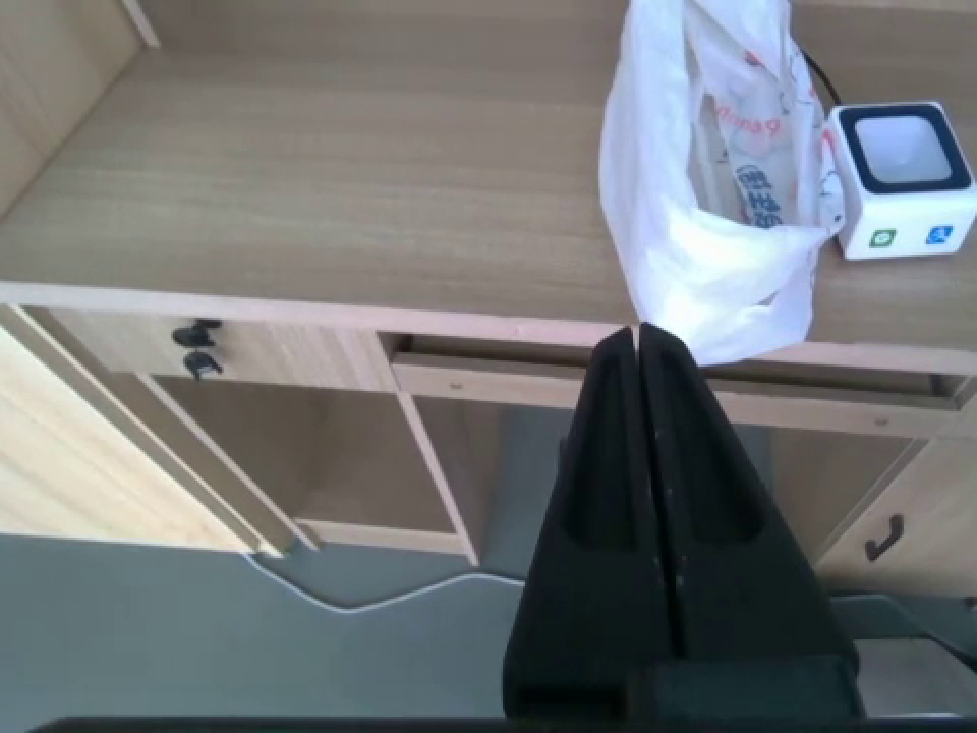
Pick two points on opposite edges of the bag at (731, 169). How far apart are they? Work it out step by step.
True size ≈ 19.6 cm
Endpoints: (603, 199), (831, 147)
Size in the image = √((831 - 603)² + (199 - 147)²) = 234 px
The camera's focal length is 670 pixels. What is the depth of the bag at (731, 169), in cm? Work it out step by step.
Depth = focal length · true size / size in the image = 670 · 19.6 / 234 = 56.1 cm
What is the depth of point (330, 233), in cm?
55.6
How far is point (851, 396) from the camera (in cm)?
60.9
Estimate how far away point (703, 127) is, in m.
0.609
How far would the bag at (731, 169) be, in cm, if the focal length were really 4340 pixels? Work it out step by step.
Depth = focal length · true size / size in the image = 4340 · 19.6 / 234 = 363.5 cm
